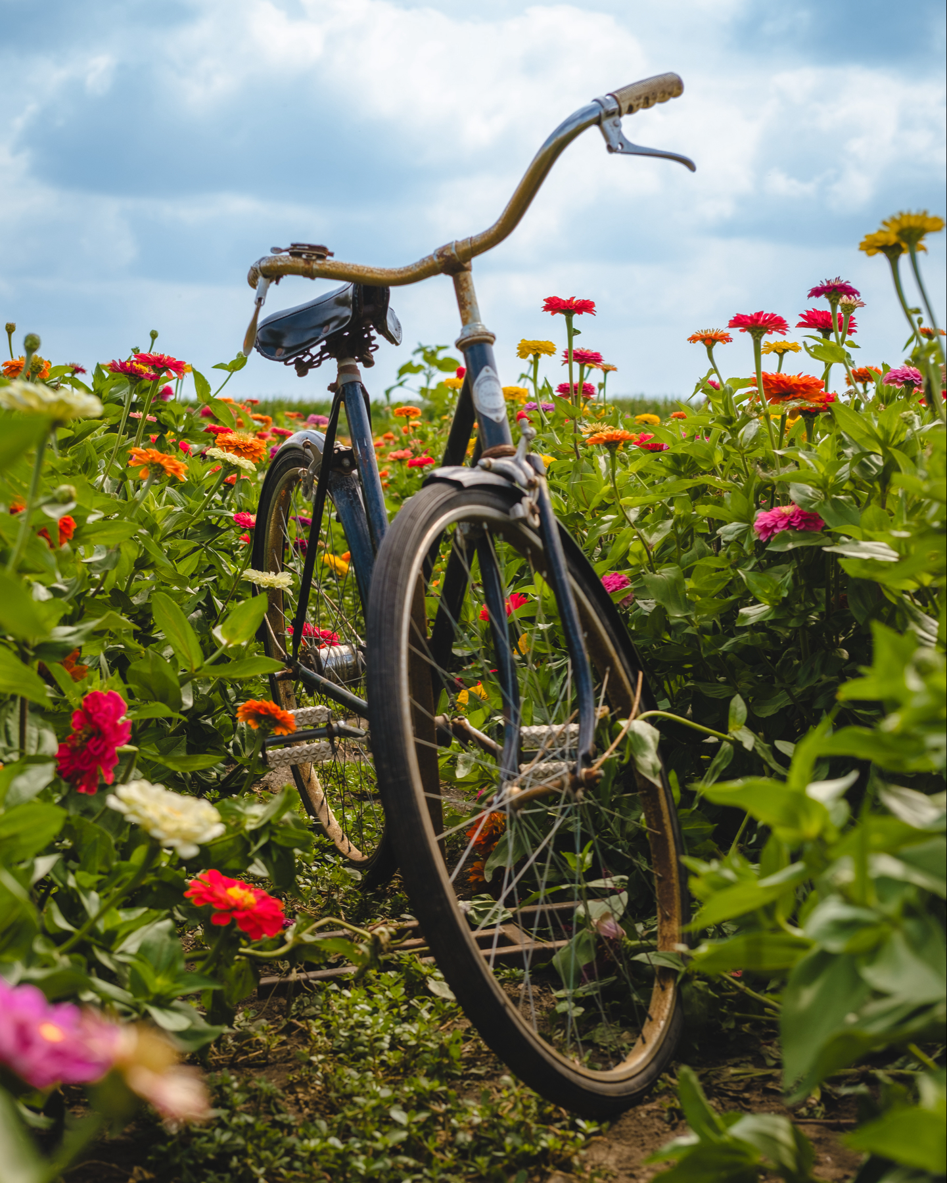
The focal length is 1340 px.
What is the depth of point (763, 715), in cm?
157.1
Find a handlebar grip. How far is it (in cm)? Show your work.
Location: (648, 92)
Endpoints: (617, 102), (681, 82)
Span in the image = √((681 - 617)² + (102 - 82)²) = 67 px
True span ≈ 6.9 cm
Depth = focal length × true span / span in the image = 1340 × 6.9 / 67 = 138.0 cm
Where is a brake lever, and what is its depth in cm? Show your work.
Location: (625, 144)
Endpoints: (595, 100), (695, 171)
Span in the image = √((695 - 595)² + (171 - 100)²) = 123 px
True span ≈ 12.2 cm
Depth = focal length × true span / span in the image = 1340 × 12.2 / 123 = 132.9 cm
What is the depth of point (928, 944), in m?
0.94
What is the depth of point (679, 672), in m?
1.71
